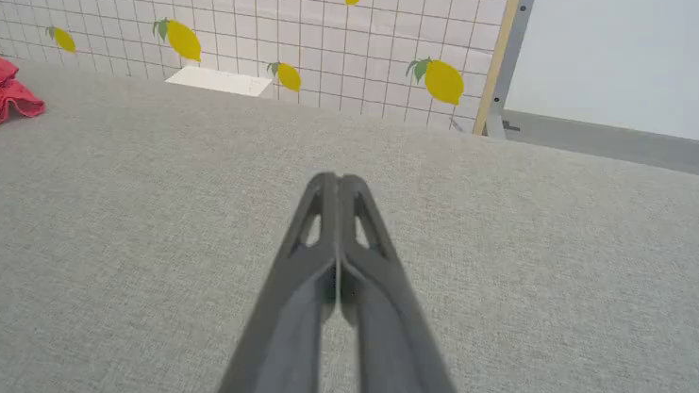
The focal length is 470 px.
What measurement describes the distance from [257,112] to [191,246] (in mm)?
192

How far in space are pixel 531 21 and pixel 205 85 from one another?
704 mm

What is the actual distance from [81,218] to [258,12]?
72.1 cm

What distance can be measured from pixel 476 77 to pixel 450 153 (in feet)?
1.778

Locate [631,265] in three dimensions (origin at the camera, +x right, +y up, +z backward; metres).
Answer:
(0.191, -0.046, -0.331)

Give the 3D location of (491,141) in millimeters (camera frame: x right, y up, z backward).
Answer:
(138, 53, -454)

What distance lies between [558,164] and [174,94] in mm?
383

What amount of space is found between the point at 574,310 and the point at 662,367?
50mm

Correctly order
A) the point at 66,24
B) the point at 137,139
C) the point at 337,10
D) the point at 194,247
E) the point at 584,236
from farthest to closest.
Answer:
1. the point at 66,24
2. the point at 337,10
3. the point at 137,139
4. the point at 584,236
5. the point at 194,247

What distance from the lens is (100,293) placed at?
10.60 inches

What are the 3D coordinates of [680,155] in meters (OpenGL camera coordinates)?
(0.751, 0.093, -1.080)

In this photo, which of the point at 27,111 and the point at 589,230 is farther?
the point at 27,111

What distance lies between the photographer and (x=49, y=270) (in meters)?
0.277

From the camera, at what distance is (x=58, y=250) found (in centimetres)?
28.9

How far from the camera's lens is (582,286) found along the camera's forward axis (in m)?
0.308

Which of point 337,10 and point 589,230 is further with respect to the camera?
point 337,10

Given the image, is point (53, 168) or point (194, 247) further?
point (53, 168)

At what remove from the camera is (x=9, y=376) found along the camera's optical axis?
0.231 meters

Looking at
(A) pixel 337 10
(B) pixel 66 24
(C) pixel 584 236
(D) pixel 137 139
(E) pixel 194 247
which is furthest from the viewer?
(B) pixel 66 24

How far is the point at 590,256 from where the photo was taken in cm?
33.0

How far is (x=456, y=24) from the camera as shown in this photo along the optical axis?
0.851 meters

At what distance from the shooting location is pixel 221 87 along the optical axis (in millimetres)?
954

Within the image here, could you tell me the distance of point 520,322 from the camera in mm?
281
